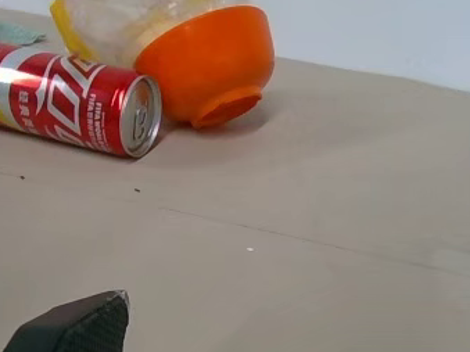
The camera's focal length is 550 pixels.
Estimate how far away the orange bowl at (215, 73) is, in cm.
38.9
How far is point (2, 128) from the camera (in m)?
0.371
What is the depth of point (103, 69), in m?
0.343
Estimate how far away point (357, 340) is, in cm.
21.9
